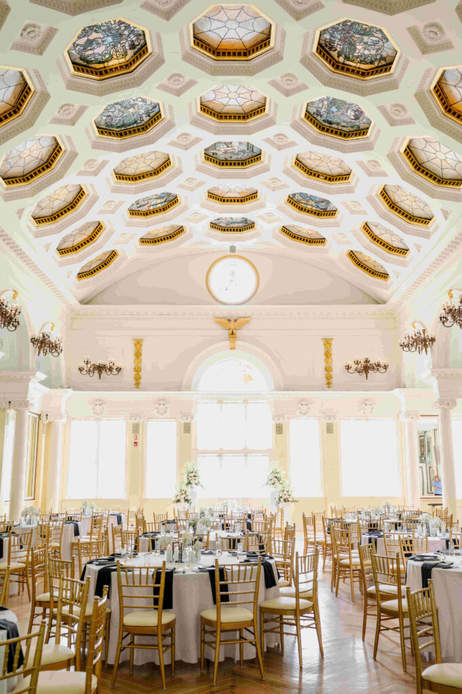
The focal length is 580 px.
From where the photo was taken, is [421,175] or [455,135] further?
[421,175]

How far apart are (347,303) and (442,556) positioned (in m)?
13.2

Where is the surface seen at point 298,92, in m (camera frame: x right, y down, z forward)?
(1.29, -4.91, 11.25)

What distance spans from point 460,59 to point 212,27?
13.4 feet

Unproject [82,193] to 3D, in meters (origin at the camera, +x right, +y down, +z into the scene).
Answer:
(-3.67, -3.79, 14.41)

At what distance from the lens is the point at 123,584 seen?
597cm

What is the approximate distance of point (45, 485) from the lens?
1814 centimetres

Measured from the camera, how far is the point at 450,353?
1627 cm

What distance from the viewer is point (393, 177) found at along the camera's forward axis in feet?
42.8

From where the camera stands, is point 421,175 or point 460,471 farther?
point 460,471

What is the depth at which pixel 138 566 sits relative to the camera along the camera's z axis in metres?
5.72

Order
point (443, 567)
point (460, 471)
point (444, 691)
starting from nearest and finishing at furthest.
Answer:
point (444, 691), point (443, 567), point (460, 471)

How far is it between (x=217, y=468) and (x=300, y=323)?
5.60m

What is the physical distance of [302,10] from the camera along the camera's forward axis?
29.6 feet

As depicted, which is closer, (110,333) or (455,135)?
(455,135)

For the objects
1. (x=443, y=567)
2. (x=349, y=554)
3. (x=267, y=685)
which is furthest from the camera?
(x=349, y=554)

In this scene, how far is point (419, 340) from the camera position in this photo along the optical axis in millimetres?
14062

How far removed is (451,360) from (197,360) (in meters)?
7.99

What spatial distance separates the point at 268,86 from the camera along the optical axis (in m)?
11.2

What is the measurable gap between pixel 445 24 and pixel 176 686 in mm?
9203

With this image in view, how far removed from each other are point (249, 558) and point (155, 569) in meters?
1.61

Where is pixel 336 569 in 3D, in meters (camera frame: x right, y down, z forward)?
(1.81, 3.81, 9.98)

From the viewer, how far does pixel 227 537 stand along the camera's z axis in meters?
9.47
